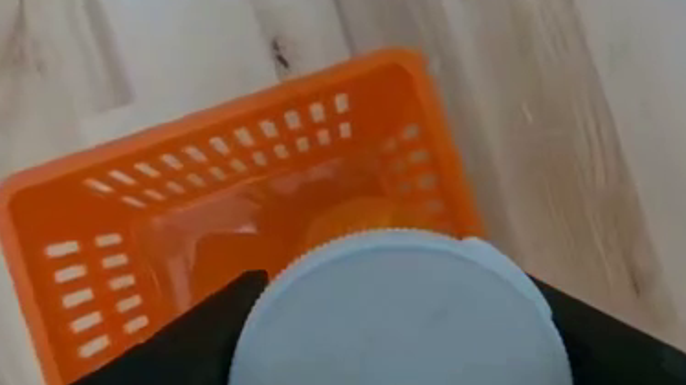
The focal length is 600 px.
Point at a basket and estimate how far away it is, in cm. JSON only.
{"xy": [197, 200], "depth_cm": 20.0}
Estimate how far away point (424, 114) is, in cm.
14.9
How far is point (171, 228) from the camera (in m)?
0.200
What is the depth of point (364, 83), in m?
0.150
